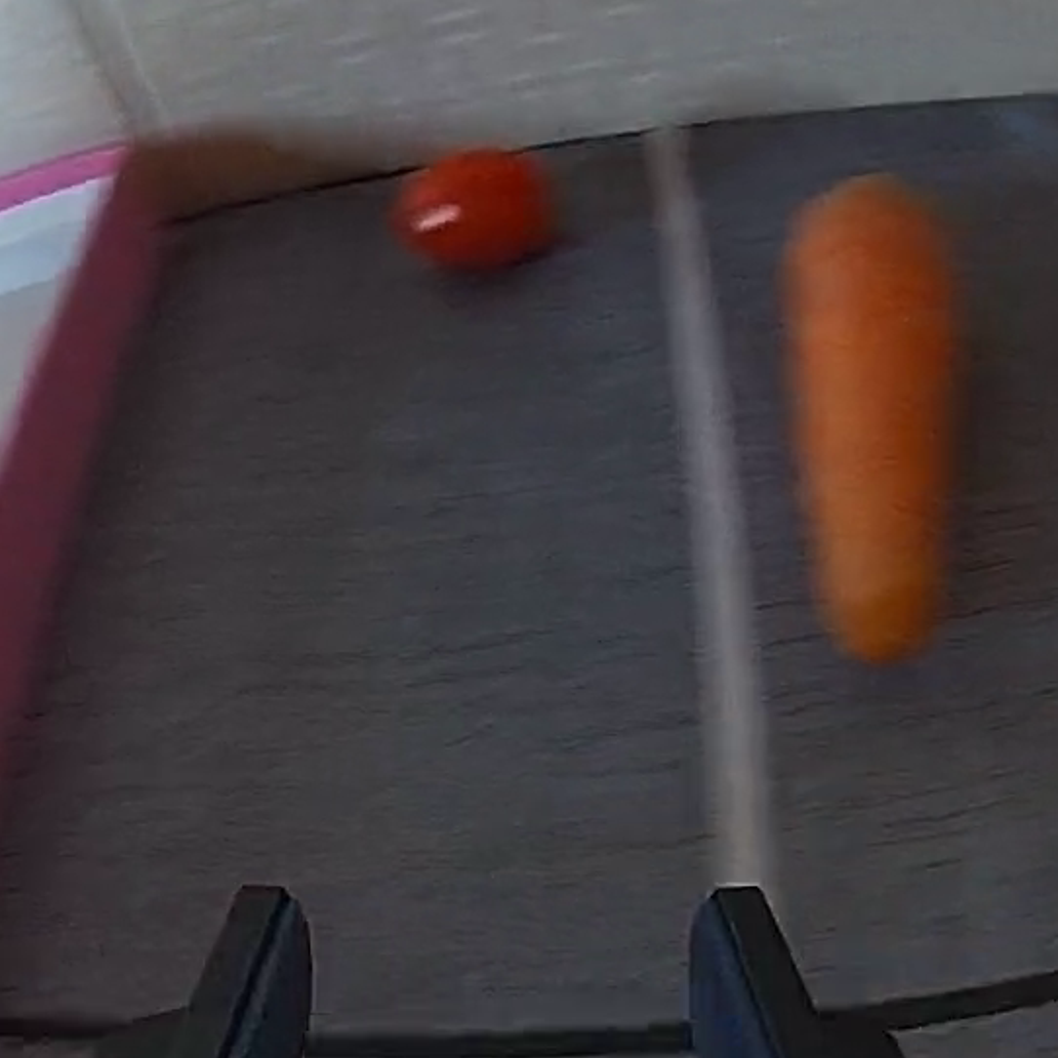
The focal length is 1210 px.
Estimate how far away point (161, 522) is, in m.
0.224
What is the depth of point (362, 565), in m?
0.205
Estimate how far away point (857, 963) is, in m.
0.144
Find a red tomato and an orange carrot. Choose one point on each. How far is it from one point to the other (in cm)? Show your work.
Red tomato: at (475, 207), depth ≈ 23.5 cm
Orange carrot: at (865, 260), depth ≈ 18.7 cm
Offset in the image plane ≈ 6.9 cm
Depth offset = 23.5 − 18.7 = 4.8 cm
Total distance = √(offset in the image plane² + depth offset²) = √(6.9² + 4.8²) = 8.4 cm
